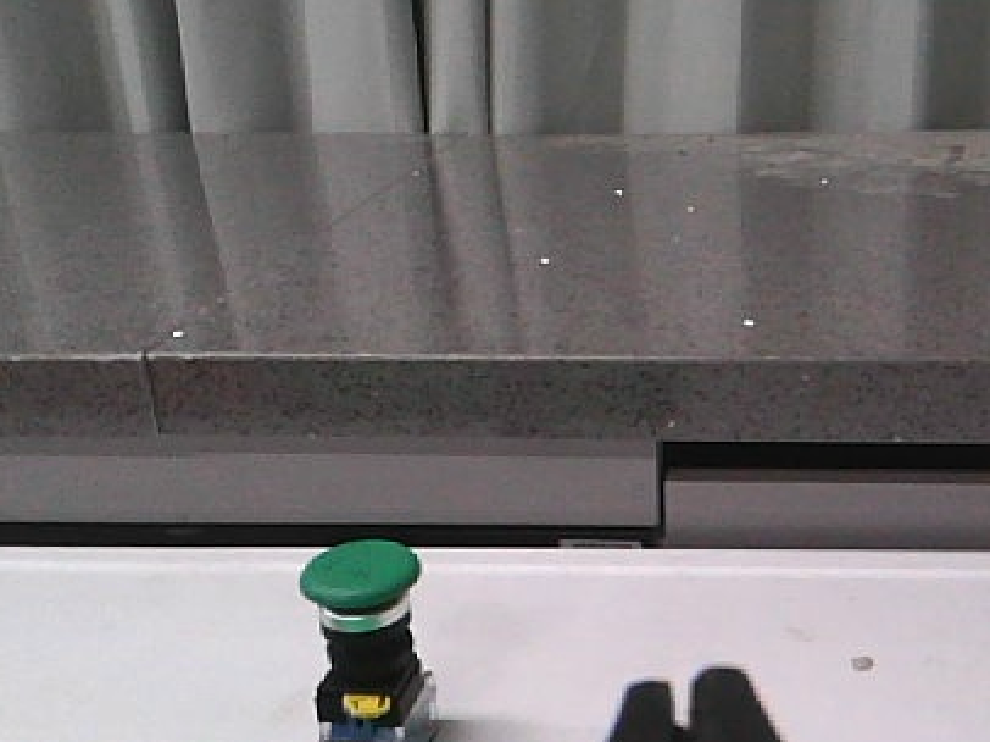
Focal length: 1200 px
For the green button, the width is 37 mm.
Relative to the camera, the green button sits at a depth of 389 mm.
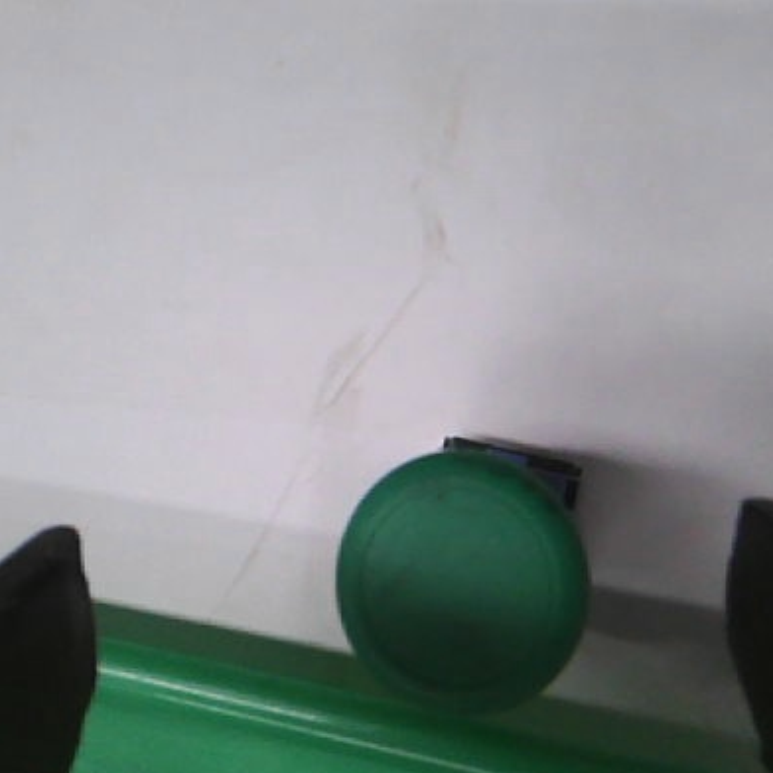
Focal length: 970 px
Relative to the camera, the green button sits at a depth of 149 mm.
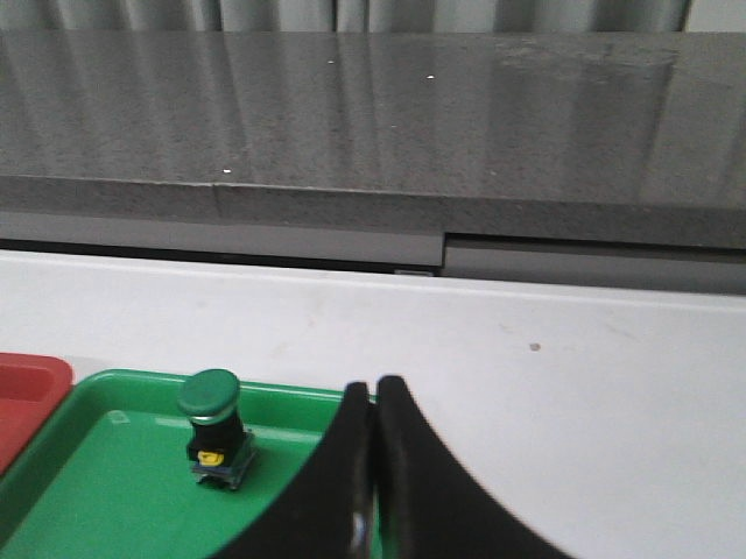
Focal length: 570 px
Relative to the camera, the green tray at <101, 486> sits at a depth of 388 mm.
